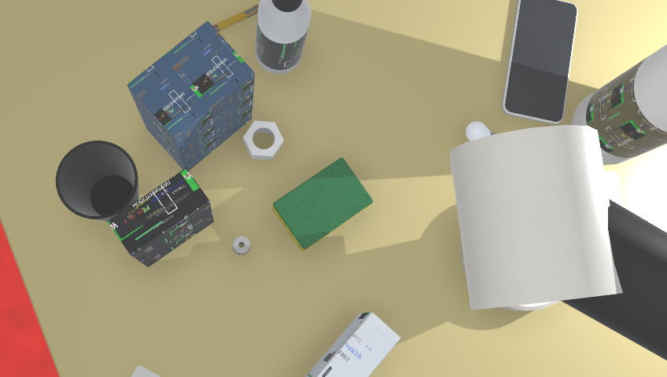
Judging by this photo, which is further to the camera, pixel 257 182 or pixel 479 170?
pixel 257 182

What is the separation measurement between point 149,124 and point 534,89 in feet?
1.446

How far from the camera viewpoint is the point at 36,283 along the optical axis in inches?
34.53

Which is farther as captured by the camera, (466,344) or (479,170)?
(466,344)

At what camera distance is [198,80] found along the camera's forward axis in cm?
75.7

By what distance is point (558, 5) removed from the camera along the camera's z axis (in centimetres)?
99.0

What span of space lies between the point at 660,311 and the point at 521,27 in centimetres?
51.7

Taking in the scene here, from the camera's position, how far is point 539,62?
975mm

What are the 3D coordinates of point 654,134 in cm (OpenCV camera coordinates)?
(32.2, -5.4, 83.7)

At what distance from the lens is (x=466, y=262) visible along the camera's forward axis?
0.554 metres

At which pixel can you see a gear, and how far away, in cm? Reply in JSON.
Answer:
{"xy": [242, 241], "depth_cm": 89.0}

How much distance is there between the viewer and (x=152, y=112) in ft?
2.454

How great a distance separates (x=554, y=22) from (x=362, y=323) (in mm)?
435

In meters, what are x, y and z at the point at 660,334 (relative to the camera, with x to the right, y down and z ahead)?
(0.215, 0.096, 0.548)

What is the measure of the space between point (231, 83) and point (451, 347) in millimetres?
383

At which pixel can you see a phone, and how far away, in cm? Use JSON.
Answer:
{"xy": [539, 60], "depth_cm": 97.6}

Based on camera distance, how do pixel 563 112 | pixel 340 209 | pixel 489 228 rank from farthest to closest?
pixel 563 112 → pixel 340 209 → pixel 489 228

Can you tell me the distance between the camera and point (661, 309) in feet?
1.766

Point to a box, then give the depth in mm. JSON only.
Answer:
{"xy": [195, 96], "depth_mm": 755}

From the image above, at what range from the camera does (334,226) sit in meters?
0.892
